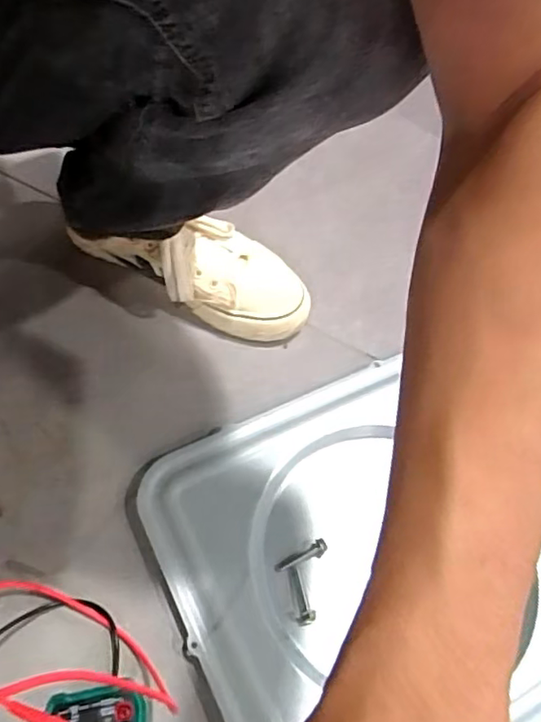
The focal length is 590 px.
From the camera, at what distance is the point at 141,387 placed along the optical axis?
0.535 metres

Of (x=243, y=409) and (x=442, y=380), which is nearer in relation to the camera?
(x=442, y=380)

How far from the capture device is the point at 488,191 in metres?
0.212

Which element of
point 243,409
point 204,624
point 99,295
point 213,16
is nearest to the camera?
point 213,16

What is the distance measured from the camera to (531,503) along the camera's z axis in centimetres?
19.5

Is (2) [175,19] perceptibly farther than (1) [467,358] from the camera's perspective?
Yes

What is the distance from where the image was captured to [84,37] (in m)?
0.284

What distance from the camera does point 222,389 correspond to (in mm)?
523

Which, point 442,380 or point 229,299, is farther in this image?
point 229,299

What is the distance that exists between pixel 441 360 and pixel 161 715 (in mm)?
326

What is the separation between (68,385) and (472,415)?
0.415 m

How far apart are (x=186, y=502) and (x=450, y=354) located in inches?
12.19

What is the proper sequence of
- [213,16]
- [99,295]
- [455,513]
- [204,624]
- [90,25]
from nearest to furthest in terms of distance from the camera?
[455,513]
[213,16]
[90,25]
[204,624]
[99,295]

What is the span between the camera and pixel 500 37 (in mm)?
196

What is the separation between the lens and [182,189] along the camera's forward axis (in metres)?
0.404

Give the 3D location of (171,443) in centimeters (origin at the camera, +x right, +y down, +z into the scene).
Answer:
(-8.4, 7.0, 49.9)

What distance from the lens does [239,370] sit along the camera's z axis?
1.755ft

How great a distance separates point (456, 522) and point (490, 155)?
0.428 ft

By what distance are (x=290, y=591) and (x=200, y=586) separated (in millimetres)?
67

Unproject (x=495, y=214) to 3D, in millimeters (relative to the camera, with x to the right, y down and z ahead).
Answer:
(78, -51, 206)

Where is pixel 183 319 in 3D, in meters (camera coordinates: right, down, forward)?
(-0.084, -0.040, 0.570)

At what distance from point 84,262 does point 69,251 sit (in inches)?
0.97

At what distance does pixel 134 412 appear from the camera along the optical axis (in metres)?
0.519
